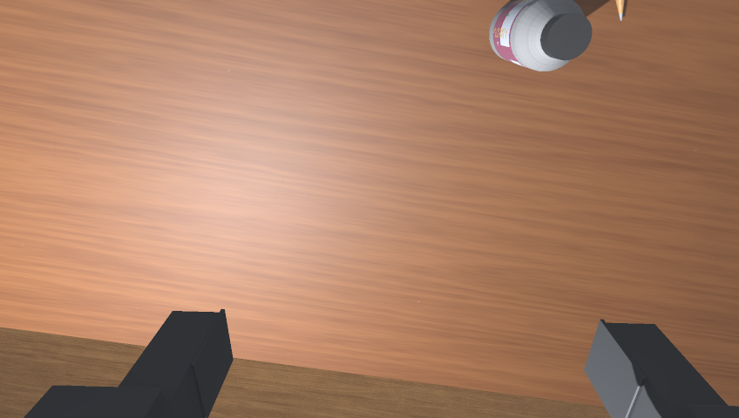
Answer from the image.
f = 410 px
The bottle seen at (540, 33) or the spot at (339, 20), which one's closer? The bottle seen at (540, 33)
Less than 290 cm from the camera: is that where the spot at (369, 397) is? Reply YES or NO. YES
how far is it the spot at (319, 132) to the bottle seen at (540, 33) 22.5 cm
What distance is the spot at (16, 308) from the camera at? 53.4 cm
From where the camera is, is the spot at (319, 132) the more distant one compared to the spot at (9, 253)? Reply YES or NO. NO
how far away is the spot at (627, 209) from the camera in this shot 45.9 cm
